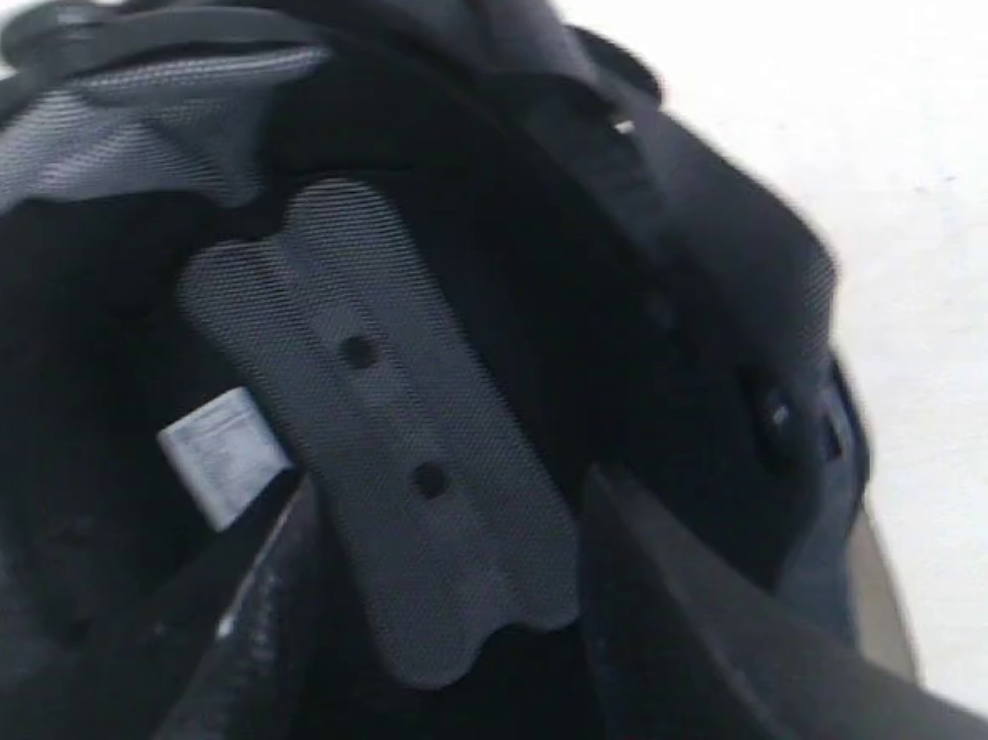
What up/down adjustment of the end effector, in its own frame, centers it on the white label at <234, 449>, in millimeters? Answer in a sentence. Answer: The gripper's vertical error to the white label at <234, 449>, expressed in its own frame, is 69 mm down.
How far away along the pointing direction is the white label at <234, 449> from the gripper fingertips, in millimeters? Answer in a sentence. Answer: Only counting the approach direction, the white label at <234, 449> is forward of the fingertip plane by 142 mm.
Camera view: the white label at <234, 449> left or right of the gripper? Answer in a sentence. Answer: With respect to the fingers, the white label at <234, 449> is located on the left.
